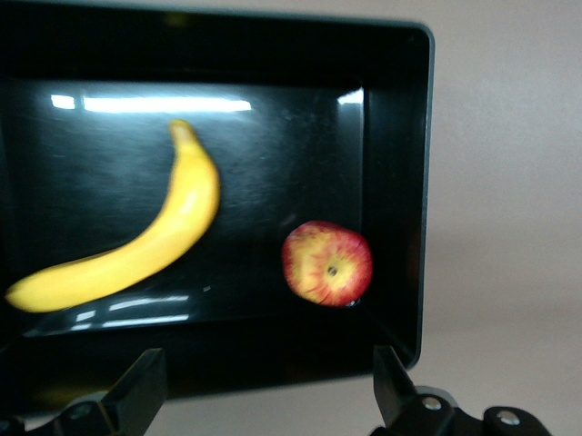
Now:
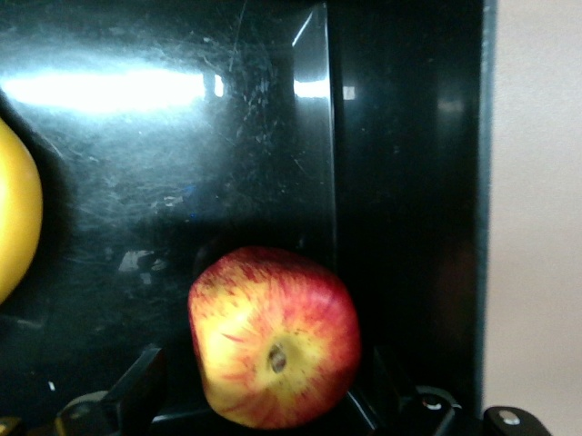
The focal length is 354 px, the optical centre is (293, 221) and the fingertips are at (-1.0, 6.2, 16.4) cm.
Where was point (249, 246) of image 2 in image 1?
[315, 220]
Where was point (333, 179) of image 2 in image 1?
[361, 187]
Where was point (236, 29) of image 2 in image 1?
[314, 104]
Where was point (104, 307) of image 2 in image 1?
[236, 247]
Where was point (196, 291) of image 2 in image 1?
[291, 239]
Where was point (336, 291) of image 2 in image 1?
[361, 241]
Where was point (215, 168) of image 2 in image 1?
[297, 178]
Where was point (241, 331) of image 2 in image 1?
[319, 254]
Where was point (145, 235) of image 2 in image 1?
[259, 211]
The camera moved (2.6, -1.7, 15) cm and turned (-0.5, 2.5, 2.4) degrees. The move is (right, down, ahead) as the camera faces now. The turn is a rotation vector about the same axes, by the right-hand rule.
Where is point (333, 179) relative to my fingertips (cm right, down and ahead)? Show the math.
Match in image 1: (361, 187)
Lens distortion: small, but the parallax is too slight for a reliable depth
Estimated depth ≈ 18.8 cm
Right of the camera = (x − centre x) × depth / focal length = (333 − 293) × 18.8 / 354 = 2.1 cm
Down from the camera = (y − centre y) × depth / focal length = (179 − 221) × 18.8 / 354 = -2.2 cm
From the fingertips = (right, down, depth) − fingertips = (2.1, -2.2, 18.8) − (-1.0, 6.2, 16.4) = (3.1, -8.4, 2.4) cm
Between the fingers? no
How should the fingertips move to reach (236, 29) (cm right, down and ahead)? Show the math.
Match in image 1: (314, 104)
Lens distortion: small
With the camera's turn undone = (314, 104) rotated by (0.5, -2.5, -2.4) degrees = (294, 100)
Shift in y = 100 − 29 = 71 px
Pixels from centre = 100 − 221 = -121 px
Depth = (focal length × move down − pixels from centre × move ahead) / shift = (354 × (-1.7) − (-121) × 15) / 71 = (-601.8 − (-1815)) / 71 = 1213.2 / 71 = 17.1 cm
Right of the camera ≈ -2.8 cm
Down from the camera ≈ -9.4 cm
From the fingertips = (right, down, depth) − fingertips = (-2.8, -9.4, 17.1) − (-1.0, 6.2, 16.4) = (-1.8, -15.6, 0.7) cm
Between the fingers? no
